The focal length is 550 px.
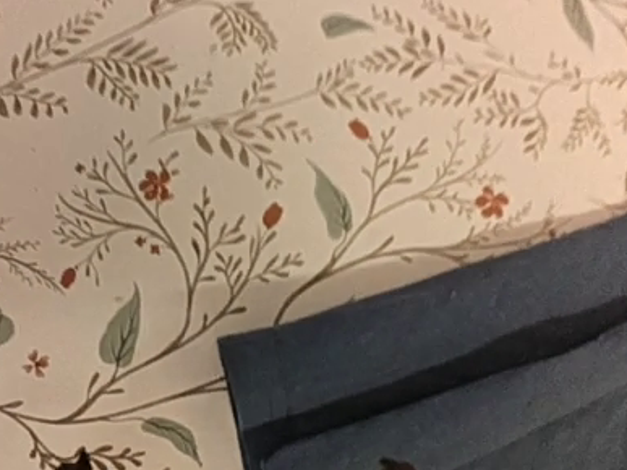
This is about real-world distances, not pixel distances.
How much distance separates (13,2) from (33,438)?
0.196 meters

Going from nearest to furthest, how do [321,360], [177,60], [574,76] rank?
[321,360], [177,60], [574,76]

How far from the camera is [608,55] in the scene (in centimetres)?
24.4

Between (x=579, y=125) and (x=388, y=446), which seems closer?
(x=388, y=446)

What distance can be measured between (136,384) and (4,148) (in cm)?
11.4

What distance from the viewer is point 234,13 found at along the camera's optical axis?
0.737 feet

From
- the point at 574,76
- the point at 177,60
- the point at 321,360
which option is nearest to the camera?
the point at 321,360

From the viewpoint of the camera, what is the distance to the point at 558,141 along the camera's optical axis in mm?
234

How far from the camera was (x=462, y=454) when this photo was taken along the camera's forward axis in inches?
8.14

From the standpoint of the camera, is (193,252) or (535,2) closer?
(193,252)

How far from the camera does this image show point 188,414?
0.202m

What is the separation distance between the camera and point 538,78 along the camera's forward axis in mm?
237

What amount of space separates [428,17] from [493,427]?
0.178 m

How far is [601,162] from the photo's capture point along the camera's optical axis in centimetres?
23.6

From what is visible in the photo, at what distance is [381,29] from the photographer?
23.1cm

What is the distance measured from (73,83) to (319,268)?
12.9cm

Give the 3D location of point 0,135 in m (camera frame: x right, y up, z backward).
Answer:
(-0.133, 0.042, -0.206)

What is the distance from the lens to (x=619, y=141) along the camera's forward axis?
0.238 meters

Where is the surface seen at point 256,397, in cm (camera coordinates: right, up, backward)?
(-1.9, -5.9, -19.3)

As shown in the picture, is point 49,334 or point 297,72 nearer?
point 49,334

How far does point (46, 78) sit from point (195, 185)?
0.273 ft

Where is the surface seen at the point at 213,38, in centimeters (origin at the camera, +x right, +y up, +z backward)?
(-4.1, 8.4, -22.2)

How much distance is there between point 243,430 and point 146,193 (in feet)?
0.324
